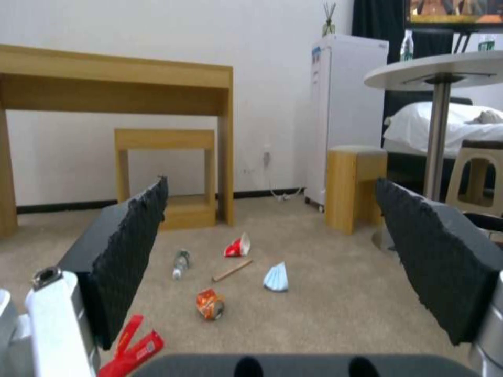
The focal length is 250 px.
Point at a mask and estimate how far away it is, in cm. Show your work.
Pixel: (276, 276)
Edge pixels: (263, 278), (287, 276)
Size in pixels = √((287 - 263)² + (278 - 276)²) = 24 px
Physical size ≈ 9.5 cm
Distance = focal length · physical size / size in pixels = 250 · 9.5 / 24 = 99.0 cm
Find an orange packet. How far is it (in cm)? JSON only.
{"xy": [210, 303], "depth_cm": 83.8}
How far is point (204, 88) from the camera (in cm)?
178.1
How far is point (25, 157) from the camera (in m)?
1.74
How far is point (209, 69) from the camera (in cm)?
148.6
